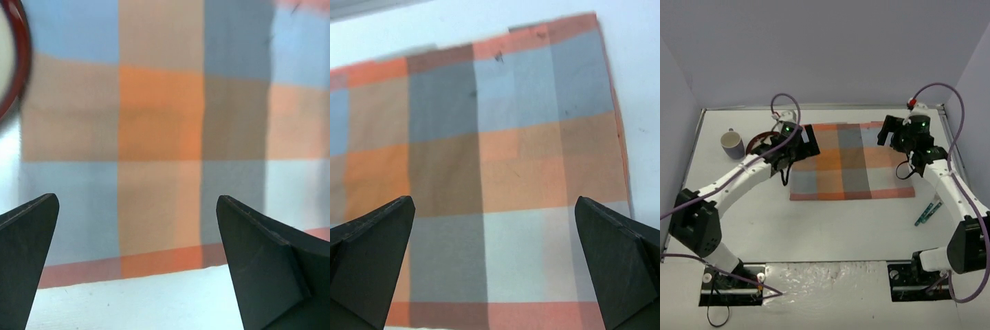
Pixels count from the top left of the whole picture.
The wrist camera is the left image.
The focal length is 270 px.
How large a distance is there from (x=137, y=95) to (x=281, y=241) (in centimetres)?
25.1

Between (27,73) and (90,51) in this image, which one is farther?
(90,51)

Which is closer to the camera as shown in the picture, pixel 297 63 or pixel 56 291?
pixel 56 291

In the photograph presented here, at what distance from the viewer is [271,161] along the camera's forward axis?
0.390m

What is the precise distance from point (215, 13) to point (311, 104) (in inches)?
7.93

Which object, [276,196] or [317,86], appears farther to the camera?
[317,86]

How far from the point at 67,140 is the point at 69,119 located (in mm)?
22

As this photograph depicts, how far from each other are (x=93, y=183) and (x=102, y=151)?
1.40 inches

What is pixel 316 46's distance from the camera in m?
0.417

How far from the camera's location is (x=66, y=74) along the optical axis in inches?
10.65

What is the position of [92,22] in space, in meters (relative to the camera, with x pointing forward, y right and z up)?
(0.279, -0.077, 0.151)

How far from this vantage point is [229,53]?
354mm

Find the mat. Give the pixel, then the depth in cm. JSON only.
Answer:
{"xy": [164, 137], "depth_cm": 32.0}

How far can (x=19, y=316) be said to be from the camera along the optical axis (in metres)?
0.101

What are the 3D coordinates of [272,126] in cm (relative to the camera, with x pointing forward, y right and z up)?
(38.9, 15.1, 5.4)

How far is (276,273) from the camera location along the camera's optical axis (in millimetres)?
83

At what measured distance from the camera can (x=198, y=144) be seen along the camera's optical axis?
13.36 inches

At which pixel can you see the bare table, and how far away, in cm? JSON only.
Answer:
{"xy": [135, 302], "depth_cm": 31.3}

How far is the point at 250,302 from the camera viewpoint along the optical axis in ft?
0.338
